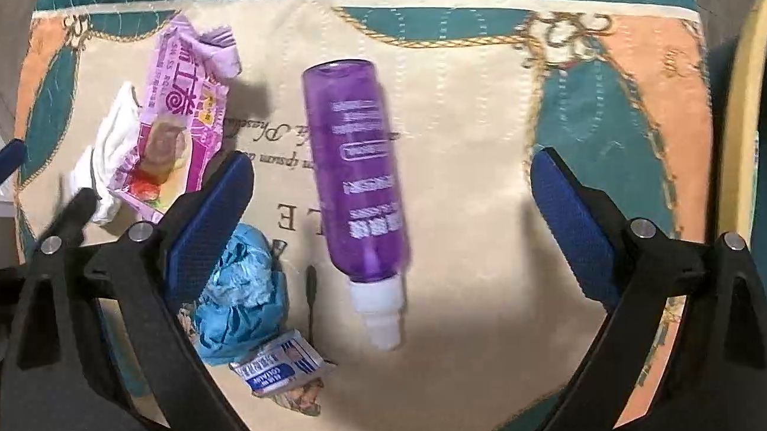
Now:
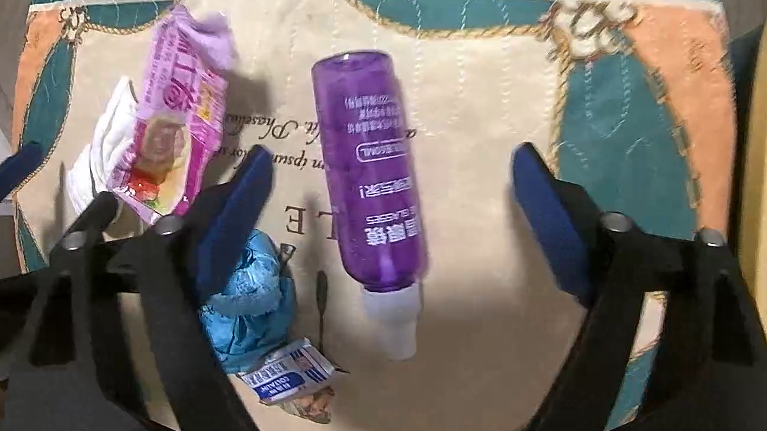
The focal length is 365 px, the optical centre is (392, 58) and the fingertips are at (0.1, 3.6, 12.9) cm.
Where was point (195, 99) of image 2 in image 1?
[196, 104]
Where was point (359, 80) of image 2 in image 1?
[345, 86]
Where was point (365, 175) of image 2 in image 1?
[350, 173]
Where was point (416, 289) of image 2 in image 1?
[398, 281]
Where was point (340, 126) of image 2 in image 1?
[328, 129]
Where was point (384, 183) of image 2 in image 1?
[366, 180]
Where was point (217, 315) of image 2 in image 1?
[212, 307]
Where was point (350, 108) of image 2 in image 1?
[336, 111]
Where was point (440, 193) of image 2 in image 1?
[422, 191]
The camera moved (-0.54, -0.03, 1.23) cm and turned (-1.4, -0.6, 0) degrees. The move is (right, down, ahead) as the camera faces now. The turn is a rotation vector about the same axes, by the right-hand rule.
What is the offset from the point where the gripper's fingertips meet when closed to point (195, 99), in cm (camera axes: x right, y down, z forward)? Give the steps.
In image 1: (196, 104)
Lens distortion: too large to triangulate
Depth by eye ≈ 14.4 cm
Right of the camera ≈ -8.7 cm
Down from the camera ≈ 1.8 cm
Offset = (right, down, depth) - fingertips = (-8.7, 1.8, 14.4) - (0.1, 3.6, 12.9) = (-8.8, -1.8, 1.5) cm
Between the fingers? no
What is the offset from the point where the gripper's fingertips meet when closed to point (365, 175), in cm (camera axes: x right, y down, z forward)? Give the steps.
In image 1: (350, 173)
Lens distortion: small
Corrected for the turn = (350, 173) rotated by (1.4, 0.6, 0) degrees = (354, 163)
Parallax in y = 163 - 175 = -12 px
Pixels from centre = 163 - 58 = 105 px
Depth = (focal length * move down - pixels from centre * move ahead) / parallax = (365 * (-0.03) - 105 * 1.23) / (-12) = (-10.95 - 129.15) / (-12) = -140.1 / (-12) = 11.7 cm
Right of the camera ≈ -0.9 cm
Down from the camera ≈ 3.9 cm
Offset = (right, down, depth) - fingertips = (-0.9, 3.9, 11.7) - (0.1, 3.6, 12.9) = (-1.0, 0.3, -1.2) cm
Between the fingers? yes
